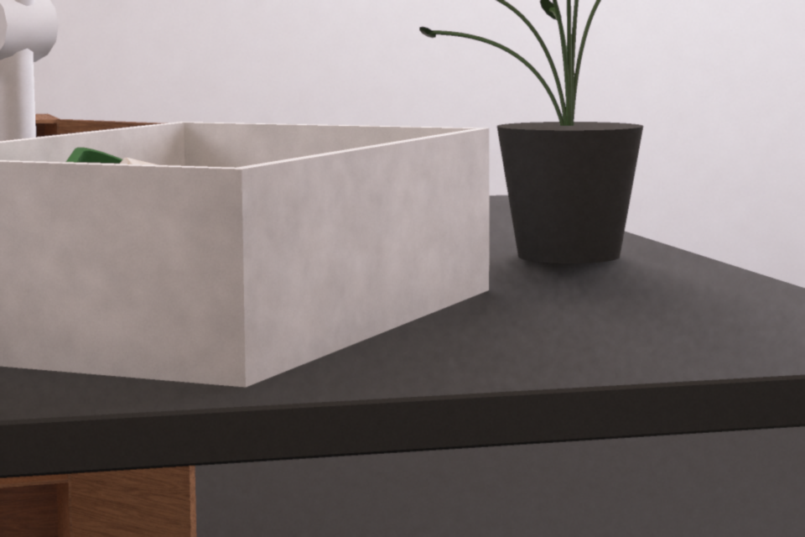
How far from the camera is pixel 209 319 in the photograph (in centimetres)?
98.9

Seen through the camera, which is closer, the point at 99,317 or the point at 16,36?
the point at 99,317

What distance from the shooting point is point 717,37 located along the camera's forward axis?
475.2cm

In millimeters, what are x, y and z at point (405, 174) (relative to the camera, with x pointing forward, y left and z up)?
(1176, -2, 61)

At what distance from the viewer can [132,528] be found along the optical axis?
3159 mm

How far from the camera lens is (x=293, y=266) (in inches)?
40.62

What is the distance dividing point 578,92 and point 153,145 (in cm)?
336.8

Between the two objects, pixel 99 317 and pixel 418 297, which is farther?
pixel 418 297

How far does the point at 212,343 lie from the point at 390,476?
2.948m

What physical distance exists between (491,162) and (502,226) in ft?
9.479

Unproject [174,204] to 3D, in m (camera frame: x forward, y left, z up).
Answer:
(0.989, 0.125, 0.035)

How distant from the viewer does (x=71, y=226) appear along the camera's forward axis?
1.017 m

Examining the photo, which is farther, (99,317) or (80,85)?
(80,85)

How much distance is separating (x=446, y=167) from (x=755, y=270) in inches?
147.78

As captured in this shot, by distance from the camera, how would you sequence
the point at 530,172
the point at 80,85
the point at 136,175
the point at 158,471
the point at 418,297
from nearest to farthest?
the point at 136,175 < the point at 418,297 < the point at 530,172 < the point at 158,471 < the point at 80,85

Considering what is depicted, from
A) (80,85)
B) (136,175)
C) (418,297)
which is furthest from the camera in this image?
(80,85)

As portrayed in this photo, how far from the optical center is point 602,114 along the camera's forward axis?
4683 mm

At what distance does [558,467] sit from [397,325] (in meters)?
2.847

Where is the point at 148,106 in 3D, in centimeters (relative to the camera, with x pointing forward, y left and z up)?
(432.6, 61.1, 38.9)

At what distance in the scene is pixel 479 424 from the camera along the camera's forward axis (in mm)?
967

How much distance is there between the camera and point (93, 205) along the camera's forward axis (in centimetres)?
101.0

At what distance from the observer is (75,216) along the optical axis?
1016 mm

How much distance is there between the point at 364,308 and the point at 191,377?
162 millimetres
